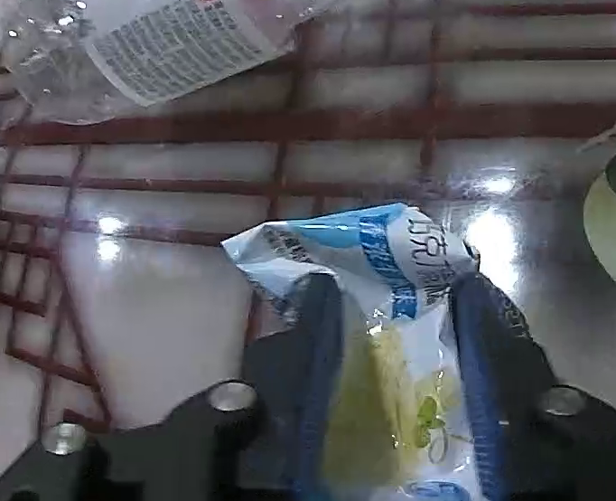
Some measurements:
Input: Identify the one closer to the camera: point (311, 147) or point (176, 11).
Output: Point (176, 11)
Input: Depth to point (340, 109), please.
Output: About 16.0 cm
Input: Under 27 cm from the camera, point (38, 383)? (yes/no)
Output: Yes
Input: What's nearer the camera in this picture, point (527, 445) or point (598, 179)?
Output: Point (527, 445)
Input: What's the distance to point (14, 33) from the camera position?
Output: About 15.4 cm
Input: What distance is there between point (38, 383) and point (311, 147)?
Output: About 12.8 cm
Input: Taking depth into account, what's the distance between point (598, 179) and point (527, 445)?
Output: About 8.1 cm
